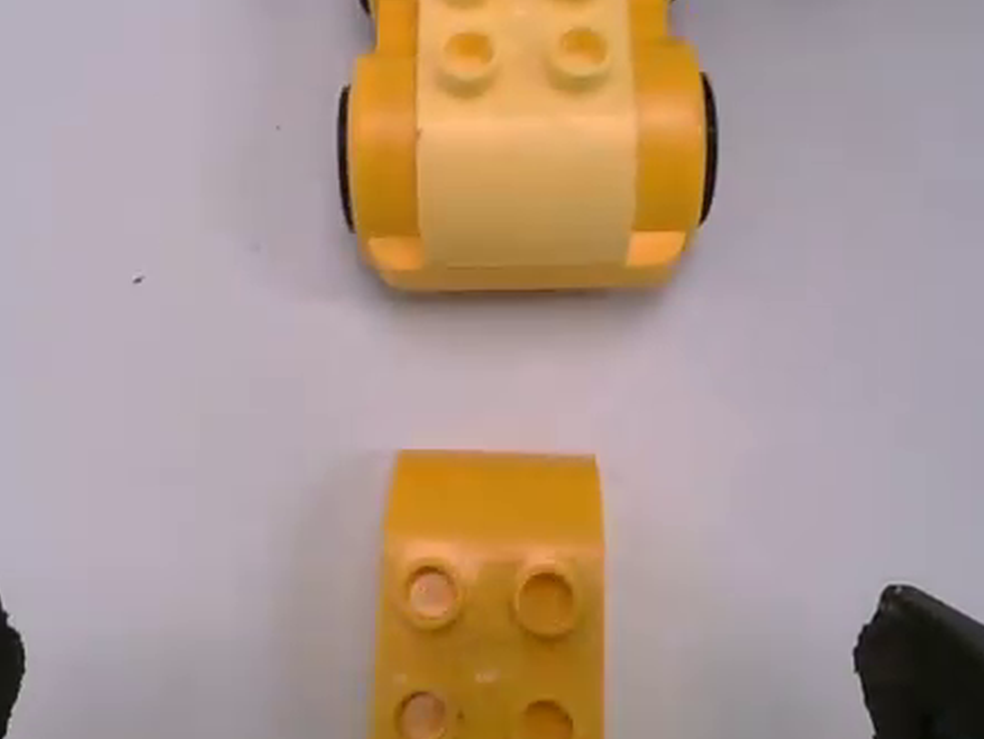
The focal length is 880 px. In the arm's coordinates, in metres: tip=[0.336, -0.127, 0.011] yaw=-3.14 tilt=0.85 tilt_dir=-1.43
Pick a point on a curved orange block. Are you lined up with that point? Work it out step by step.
Curved orange block: pixel (490, 645)
Going straight down, the gripper lands at: (463, 638)
Error right in the picture ≈ 0.004 m
Error up in the picture ≈ -0.001 m
Picture right, in the arm's axes = (cos(yaw), sin(yaw)) = (cos(-3.14), sin(-3.14)) = (-1.000, -0.002)
Picture up, in the arm's axes = (-sin(yaw), cos(yaw)) = (0.002, -1.000)
Move = error right · picture right + error up · picture up = 0.004 · (-1.000, -0.002) + (-0.001) · (0.002, -1.000) = (-0.004, 0.001) m
New position = tip + move = (0.336, -0.127) + (-0.004, 0.001) = (0.332, -0.126) m
Length of the move = √((-0.004)² + 0.001²) = 0.004 m
Lined up (within 0.02 m)? 0.004 < 0.02, so yes
